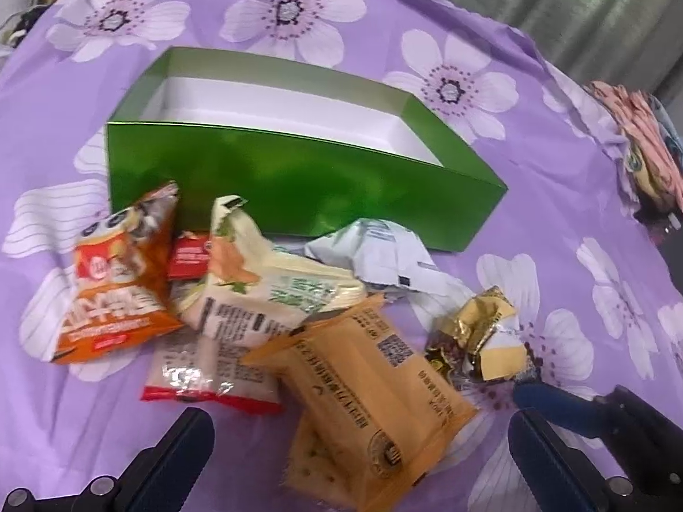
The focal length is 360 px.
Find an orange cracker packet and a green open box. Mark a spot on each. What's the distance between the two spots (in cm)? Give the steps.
Orange cracker packet: at (371, 403), depth ≈ 13.7 cm
Green open box: at (296, 184), depth ≈ 19.0 cm
Gap across the image ≈ 11.5 cm
Depth gap = 19.0 - 13.7 = 5.3 cm
Straight-line distance = sqrt(gap across the image^2 + depth gap^2) = sqrt(11.5^2 + 5.3^2) = 12.7 cm
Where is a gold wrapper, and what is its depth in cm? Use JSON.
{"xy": [481, 340], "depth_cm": 19.0}
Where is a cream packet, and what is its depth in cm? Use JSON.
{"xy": [262, 282], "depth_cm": 15.2}
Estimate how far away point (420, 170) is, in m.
0.204
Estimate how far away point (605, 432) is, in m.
0.133
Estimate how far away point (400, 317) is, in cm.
23.6
